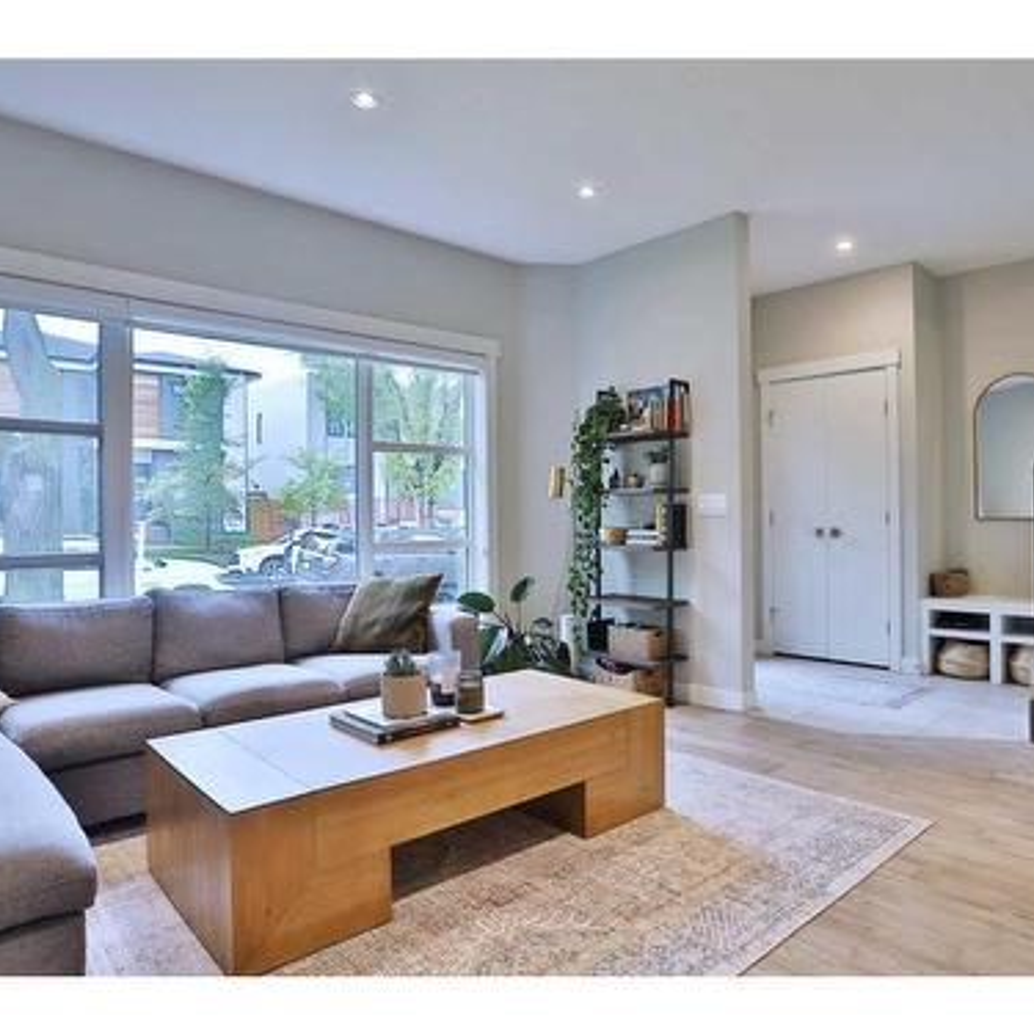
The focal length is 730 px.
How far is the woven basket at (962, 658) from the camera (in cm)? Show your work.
Edges: (936, 660), (989, 660)
Actual span ≈ 35.4 cm
Span in the image = 989 - 936 = 53 px
Distance = focal length · actual span / span in the image = 730 · 35.4 / 53 = 487.6 cm
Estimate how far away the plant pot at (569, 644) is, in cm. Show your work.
Edges: (571, 614), (571, 675)
Actual span ≈ 38.8 cm
Span in the image = 675 - 614 = 61 px
Distance = focal length · actual span / span in the image = 730 · 38.8 / 61 = 464.3 cm
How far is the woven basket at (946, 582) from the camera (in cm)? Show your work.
Edges: (928, 582), (971, 582)
Actual span ≈ 30.4 cm
Span in the image = 971 - 928 = 43 px
Distance = focal length · actual span / span in the image = 730 · 30.4 / 43 = 516.1 cm
